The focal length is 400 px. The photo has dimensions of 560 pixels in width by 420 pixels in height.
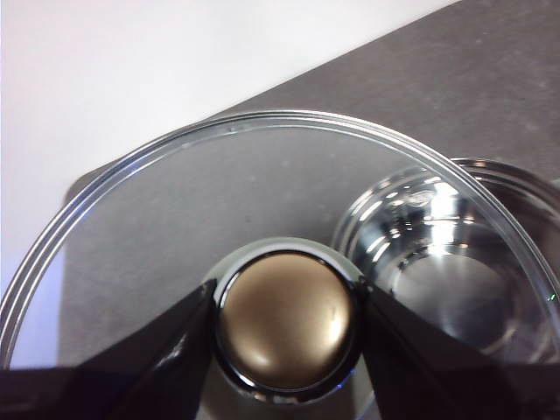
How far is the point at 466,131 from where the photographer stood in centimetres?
61.3

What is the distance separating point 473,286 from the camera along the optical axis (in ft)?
1.434

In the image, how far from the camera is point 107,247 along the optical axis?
710 millimetres

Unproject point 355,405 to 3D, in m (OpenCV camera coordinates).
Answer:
(0.027, 0.077, 0.157)

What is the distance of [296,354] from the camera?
100mm

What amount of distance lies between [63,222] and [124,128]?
69.2 centimetres

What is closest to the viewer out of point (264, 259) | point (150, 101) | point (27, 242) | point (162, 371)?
point (162, 371)

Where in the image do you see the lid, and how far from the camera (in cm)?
[176,201], 72.0 cm

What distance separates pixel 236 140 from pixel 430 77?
0.366 metres

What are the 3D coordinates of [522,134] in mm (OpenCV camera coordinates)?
(343, -111, 580)

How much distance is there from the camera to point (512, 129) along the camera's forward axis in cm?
58.9

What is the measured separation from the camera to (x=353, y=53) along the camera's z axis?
0.803 metres

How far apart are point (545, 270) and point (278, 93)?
71.7 cm

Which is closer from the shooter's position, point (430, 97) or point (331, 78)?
point (430, 97)

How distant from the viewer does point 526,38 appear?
0.682 metres

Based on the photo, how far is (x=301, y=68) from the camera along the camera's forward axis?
80.3 cm

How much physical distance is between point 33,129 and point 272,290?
2.545 feet

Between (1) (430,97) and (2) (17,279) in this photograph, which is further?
(1) (430,97)
